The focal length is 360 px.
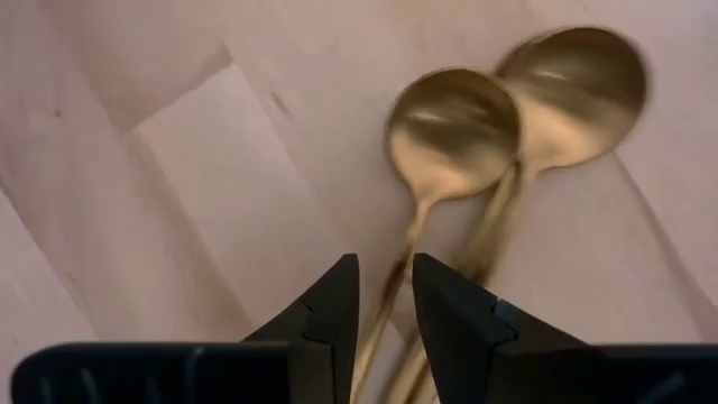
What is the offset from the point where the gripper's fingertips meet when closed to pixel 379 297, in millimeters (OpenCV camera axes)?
(-3, 13, 12)

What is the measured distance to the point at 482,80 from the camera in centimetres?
10.7

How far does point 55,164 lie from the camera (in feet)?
0.407

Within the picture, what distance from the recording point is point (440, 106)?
110mm

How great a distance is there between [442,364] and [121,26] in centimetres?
14.4

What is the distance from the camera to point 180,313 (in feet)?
0.407

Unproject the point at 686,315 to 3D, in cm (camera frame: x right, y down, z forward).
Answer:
(10.9, 3.7, 11.9)

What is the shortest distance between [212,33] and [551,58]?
10.8 centimetres

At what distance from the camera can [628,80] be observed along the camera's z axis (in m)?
0.105

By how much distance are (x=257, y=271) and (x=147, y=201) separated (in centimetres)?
4.5

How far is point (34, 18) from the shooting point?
0.123 m

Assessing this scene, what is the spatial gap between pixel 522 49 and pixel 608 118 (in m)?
0.033

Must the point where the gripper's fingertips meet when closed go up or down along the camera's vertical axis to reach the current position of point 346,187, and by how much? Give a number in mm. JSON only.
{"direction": "up", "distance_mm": 24}

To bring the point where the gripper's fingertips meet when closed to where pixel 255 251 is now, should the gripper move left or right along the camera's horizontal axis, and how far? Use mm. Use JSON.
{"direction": "left", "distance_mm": 45}

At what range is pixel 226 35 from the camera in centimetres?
12.1

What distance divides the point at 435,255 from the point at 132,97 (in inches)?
4.54

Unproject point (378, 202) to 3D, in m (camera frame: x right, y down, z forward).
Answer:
(0.007, -0.001, 0.121)

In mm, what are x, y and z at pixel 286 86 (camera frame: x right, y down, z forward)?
(-23, -39, 121)

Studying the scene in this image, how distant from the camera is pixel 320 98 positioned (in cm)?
12.1

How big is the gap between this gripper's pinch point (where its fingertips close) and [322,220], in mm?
28

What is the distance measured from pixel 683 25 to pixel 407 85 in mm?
92

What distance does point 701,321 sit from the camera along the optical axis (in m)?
0.119
